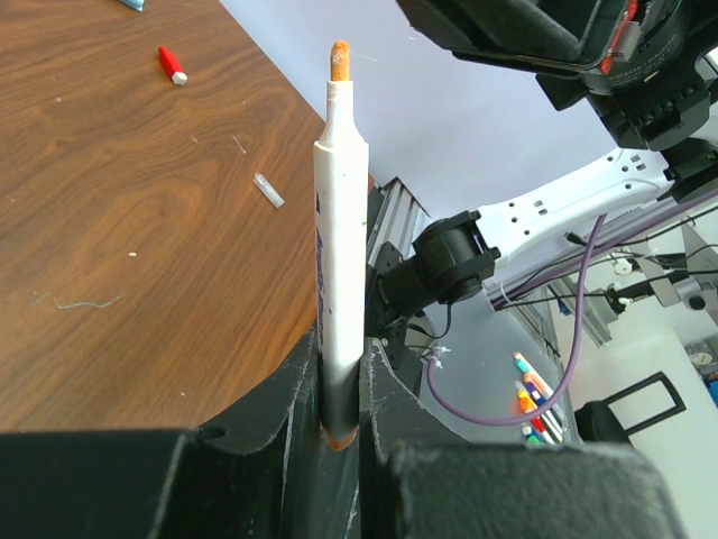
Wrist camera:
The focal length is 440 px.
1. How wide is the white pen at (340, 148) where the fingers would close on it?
1cm
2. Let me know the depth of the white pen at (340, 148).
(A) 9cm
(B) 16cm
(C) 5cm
A
